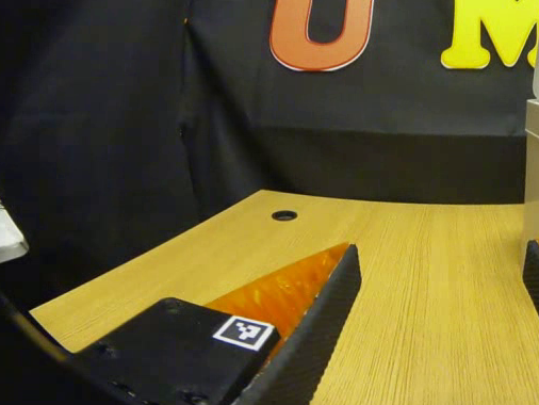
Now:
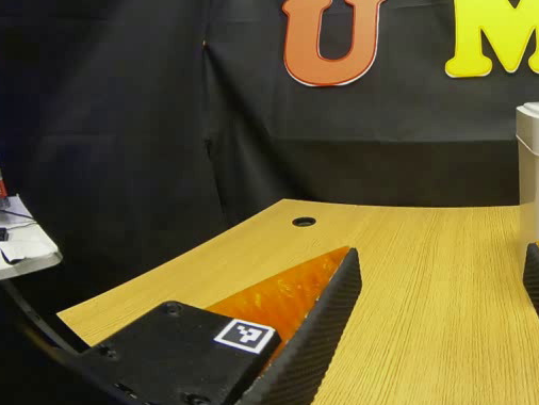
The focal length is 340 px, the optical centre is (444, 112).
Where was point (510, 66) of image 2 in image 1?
[509, 60]
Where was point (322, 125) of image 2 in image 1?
[306, 112]
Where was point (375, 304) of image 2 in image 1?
[373, 301]
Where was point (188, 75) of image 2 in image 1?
[168, 54]
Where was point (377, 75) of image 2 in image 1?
[368, 62]
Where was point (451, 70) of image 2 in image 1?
[446, 61]
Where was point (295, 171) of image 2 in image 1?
[274, 160]
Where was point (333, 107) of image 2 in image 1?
[319, 93]
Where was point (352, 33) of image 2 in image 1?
[344, 17]
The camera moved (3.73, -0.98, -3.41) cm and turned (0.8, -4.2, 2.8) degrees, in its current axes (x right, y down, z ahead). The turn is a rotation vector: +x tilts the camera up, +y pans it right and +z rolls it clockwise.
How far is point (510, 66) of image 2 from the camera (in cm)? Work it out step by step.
Match in image 1: (509, 60)
Lens distortion: too large to triangulate
Estimated depth ≈ 75.5 cm
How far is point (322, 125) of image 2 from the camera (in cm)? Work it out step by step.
Match in image 1: (306, 112)
Lens distortion: too large to triangulate
Estimated depth ≈ 76.9 cm
